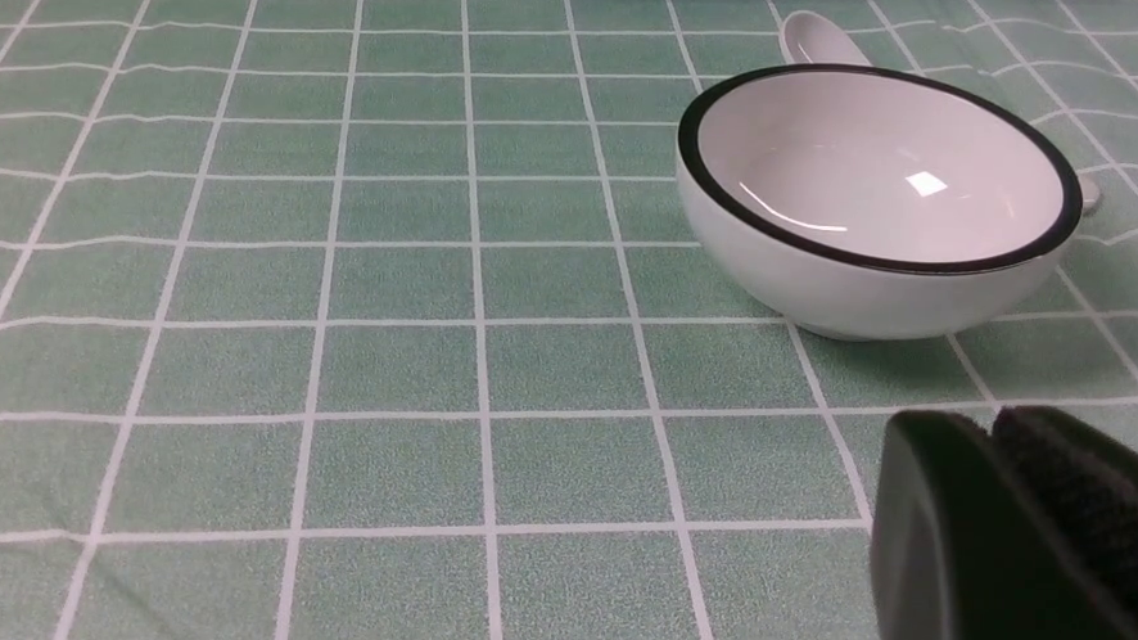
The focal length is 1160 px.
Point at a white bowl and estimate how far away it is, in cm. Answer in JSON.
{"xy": [875, 193], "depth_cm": 36.8}
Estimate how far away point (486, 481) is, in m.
0.301
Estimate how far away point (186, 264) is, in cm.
36.8
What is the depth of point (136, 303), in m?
0.352
